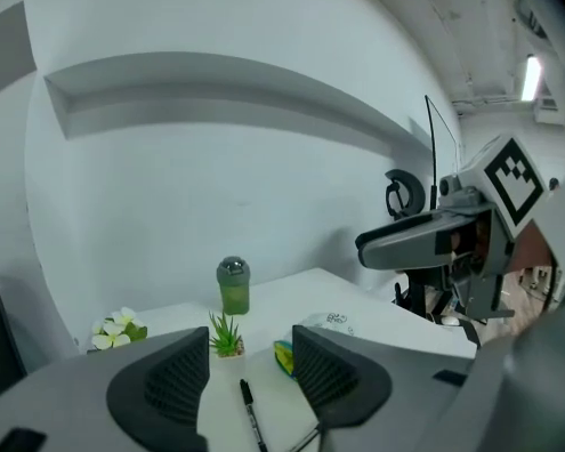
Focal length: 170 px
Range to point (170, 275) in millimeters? Around 500mm
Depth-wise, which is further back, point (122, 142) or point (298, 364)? Point (122, 142)
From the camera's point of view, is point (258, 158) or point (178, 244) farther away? Point (258, 158)
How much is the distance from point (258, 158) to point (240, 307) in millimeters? Around 517mm
